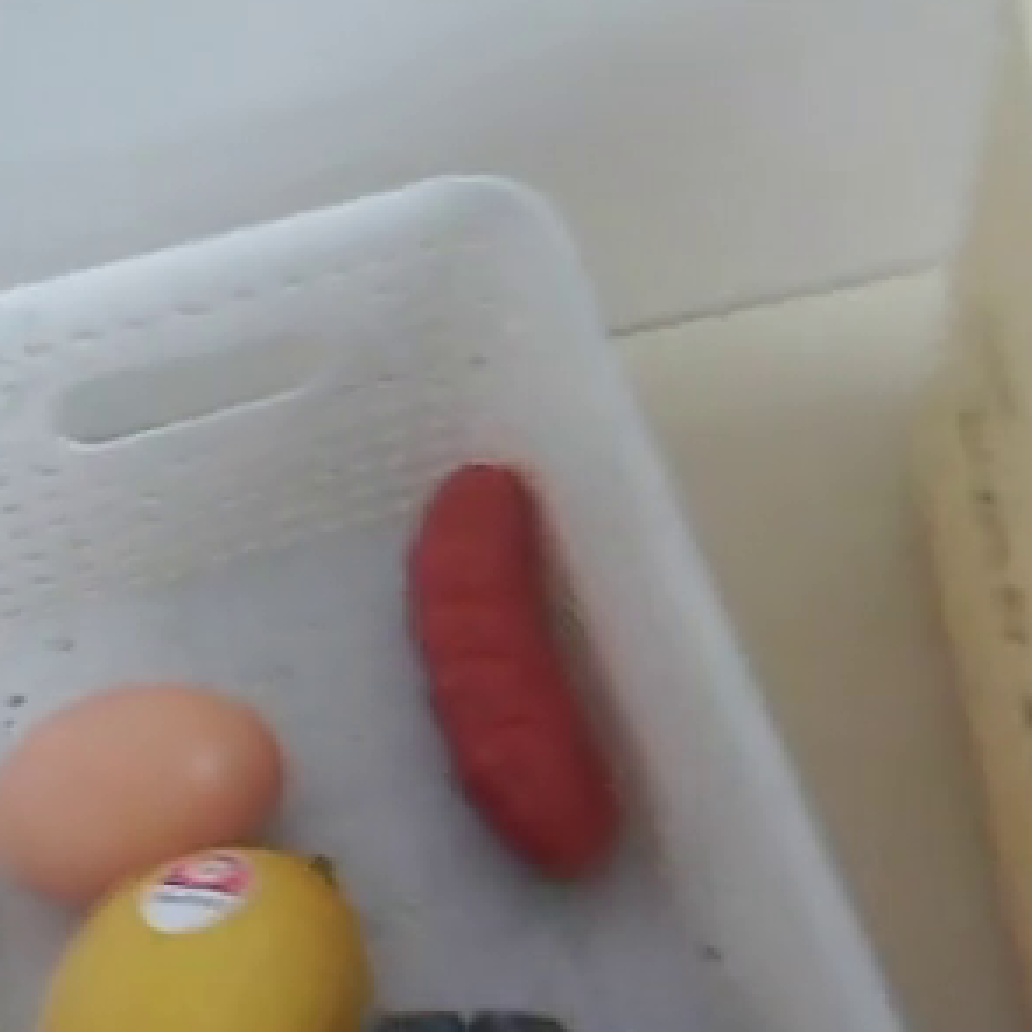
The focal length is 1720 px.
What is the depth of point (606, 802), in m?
0.328
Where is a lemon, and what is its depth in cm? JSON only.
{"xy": [211, 988], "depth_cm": 28.1}
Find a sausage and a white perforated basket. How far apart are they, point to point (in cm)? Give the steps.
Sausage: at (516, 722), depth ≈ 32.9 cm
White perforated basket: at (166, 463), depth ≈ 35.7 cm
Offset in the image plane ≈ 8.9 cm
Depth offset = 35.7 − 32.9 = 2.8 cm
Straight-line distance = √(offset in the image plane² + depth offset²) = √(8.9² + 2.8²) = 9.3 cm
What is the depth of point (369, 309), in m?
0.340
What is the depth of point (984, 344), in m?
0.302
